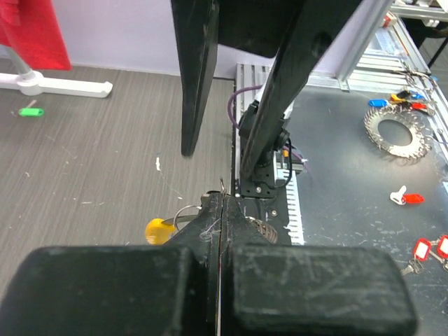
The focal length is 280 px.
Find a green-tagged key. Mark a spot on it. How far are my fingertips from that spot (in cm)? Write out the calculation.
Where the fingertips would meet: pixel (219, 200), depth ≈ 14.9 cm
Green-tagged key: pixel (29, 111), depth ≈ 59.9 cm
Forward = object depth - fingertip depth = 59.9 - 14.9 = 45.0 cm
Right of the fingertips ≈ -42.8 cm
Down from the fingertips ≈ -14.4 cm
Total distance = √(forward² + right² + down²) = √(45.0² + (-42.8)² + (-14.4)²) = 63.8 cm
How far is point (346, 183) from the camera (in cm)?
57.7
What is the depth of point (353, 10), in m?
0.102
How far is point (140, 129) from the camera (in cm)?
60.4
